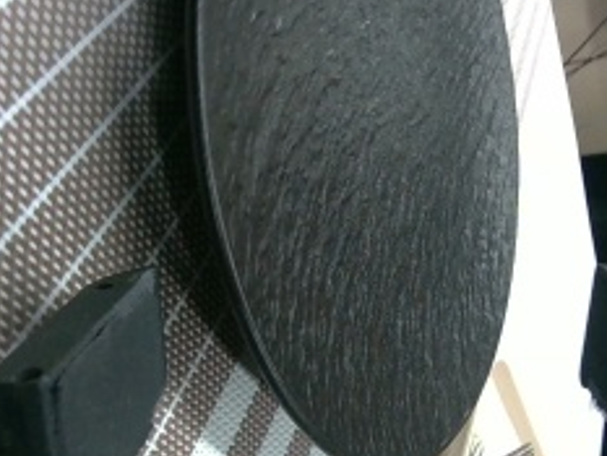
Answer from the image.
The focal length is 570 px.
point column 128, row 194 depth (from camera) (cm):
11.6
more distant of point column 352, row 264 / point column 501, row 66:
point column 501, row 66
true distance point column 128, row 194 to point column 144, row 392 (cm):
4.7
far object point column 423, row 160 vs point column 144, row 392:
point column 423, row 160
